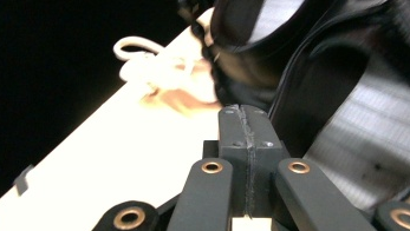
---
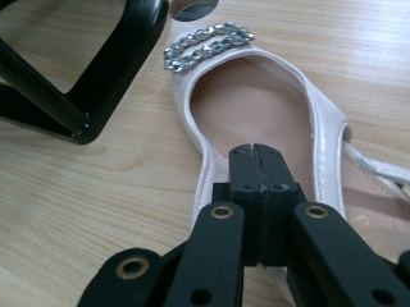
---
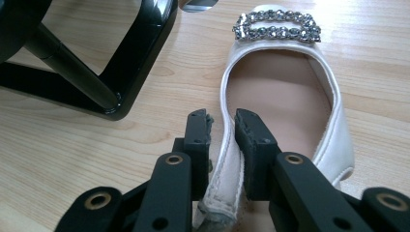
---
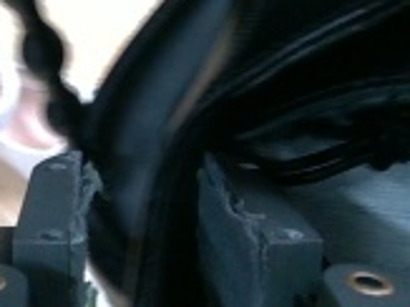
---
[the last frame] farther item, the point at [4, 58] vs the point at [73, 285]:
the point at [4, 58]
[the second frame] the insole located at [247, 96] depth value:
7.5 in
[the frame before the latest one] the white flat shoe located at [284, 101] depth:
6.4 in
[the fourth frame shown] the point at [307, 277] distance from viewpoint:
3.2 in
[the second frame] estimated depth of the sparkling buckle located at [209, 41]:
7.0 in
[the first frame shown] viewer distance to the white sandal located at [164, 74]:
16.0 in
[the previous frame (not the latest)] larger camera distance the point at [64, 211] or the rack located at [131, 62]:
the rack located at [131, 62]
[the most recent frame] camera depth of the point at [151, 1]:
17.7 in
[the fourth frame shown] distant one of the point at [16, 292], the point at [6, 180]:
the point at [6, 180]
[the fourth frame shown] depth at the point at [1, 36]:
17.1 in
